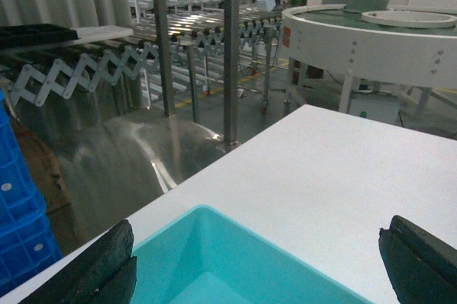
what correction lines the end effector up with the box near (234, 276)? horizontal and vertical 0.3 inches to the left; 8.7 inches down.
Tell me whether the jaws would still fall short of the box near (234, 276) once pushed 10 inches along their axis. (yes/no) No.
